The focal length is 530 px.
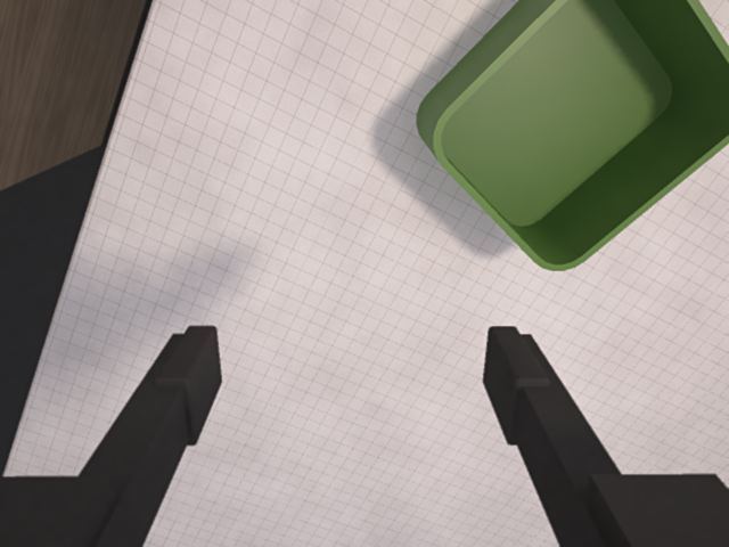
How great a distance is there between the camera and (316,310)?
0.346 m

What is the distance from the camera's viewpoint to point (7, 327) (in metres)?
1.395

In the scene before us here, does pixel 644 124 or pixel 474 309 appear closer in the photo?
pixel 644 124

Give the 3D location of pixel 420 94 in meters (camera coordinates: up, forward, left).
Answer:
(0.099, 0.293, -0.031)

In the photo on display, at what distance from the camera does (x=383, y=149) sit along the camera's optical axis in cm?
30.5

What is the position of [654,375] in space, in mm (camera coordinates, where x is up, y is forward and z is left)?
(-72, 376, -204)

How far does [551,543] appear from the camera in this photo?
441 millimetres

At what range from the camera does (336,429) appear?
385 mm

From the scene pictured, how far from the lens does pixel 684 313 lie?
35.6 cm

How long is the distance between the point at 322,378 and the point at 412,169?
6.13 inches

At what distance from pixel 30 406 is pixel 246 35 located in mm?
288

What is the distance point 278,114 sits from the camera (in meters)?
0.295

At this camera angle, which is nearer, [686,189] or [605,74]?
[605,74]

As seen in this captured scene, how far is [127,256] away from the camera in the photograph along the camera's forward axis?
326 millimetres

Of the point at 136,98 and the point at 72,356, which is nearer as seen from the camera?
the point at 136,98

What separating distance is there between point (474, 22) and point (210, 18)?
13.7 centimetres

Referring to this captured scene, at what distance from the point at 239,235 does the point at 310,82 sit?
99 mm
